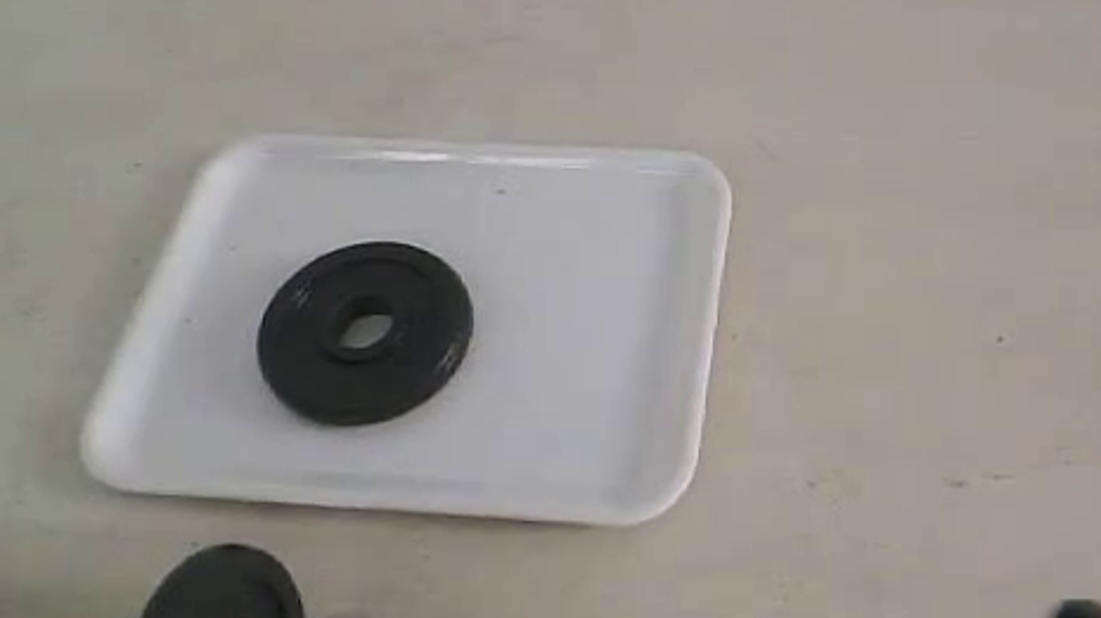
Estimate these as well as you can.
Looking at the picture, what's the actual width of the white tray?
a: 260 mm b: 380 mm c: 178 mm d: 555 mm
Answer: a
